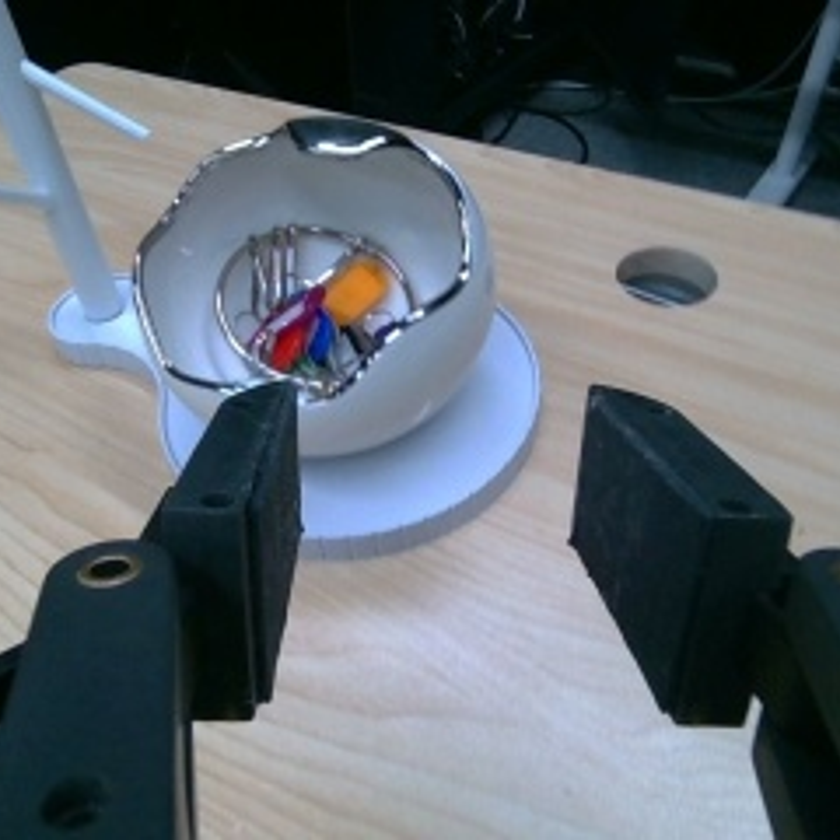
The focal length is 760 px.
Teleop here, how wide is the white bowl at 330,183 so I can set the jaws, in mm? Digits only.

127

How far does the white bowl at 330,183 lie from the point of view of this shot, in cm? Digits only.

33.3

